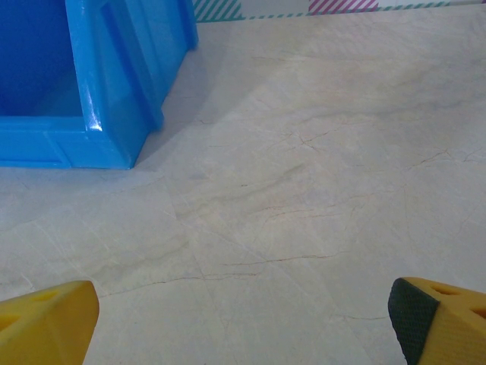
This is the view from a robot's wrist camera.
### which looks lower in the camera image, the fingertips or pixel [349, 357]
In the camera image, pixel [349, 357] appears lower than the fingertips.

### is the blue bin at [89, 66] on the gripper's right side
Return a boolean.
false

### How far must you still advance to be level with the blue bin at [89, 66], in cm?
The blue bin at [89, 66] is 10.5 centimetres ahead.

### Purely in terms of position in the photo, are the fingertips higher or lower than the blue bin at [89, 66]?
The fingertips are lower in the photo.

